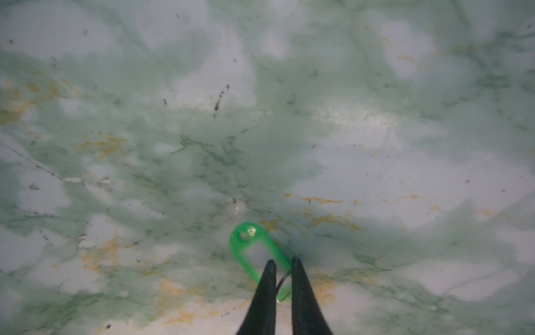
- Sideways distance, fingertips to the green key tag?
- 0.014 meters left.
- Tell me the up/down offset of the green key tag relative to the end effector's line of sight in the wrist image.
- 0.002 meters up.
